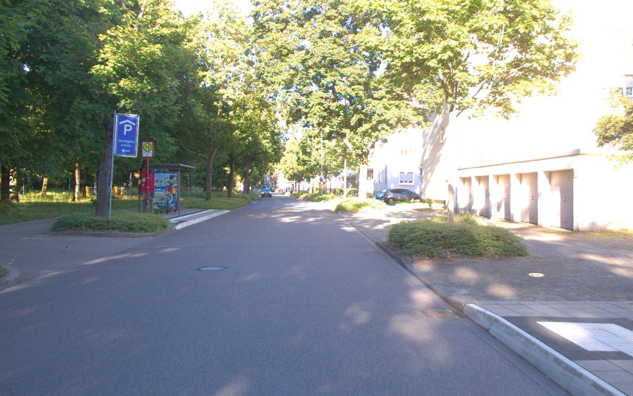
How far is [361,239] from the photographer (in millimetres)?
18919

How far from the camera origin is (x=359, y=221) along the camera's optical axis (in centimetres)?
2727

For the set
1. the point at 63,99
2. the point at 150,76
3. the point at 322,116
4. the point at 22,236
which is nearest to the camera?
the point at 22,236

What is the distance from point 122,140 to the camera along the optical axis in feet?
61.6

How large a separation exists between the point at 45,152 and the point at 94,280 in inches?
829

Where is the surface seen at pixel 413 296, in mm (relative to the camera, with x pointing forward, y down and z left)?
(9239, 1481, -1540)

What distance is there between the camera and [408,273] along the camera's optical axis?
11617 mm

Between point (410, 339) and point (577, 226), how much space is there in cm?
1378

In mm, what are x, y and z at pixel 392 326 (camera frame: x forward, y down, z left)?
(7225, 1507, -946)

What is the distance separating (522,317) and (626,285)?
10.8 feet

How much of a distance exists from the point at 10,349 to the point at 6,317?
1865mm

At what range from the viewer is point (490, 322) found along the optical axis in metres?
6.93

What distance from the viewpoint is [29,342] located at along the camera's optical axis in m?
6.58

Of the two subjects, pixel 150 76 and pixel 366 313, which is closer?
pixel 366 313

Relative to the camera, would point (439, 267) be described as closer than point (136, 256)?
Yes

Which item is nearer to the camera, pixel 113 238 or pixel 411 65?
pixel 411 65

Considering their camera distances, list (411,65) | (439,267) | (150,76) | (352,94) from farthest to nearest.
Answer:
(352,94) > (150,76) > (411,65) > (439,267)

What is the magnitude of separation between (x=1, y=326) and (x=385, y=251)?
32.0 ft

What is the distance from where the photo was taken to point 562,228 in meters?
19.5

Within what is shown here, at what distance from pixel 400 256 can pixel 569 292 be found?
186 inches

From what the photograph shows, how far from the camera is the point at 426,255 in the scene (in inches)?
498

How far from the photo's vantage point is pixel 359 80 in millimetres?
35917

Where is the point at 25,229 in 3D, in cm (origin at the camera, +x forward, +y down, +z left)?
(1964, 101, 969)
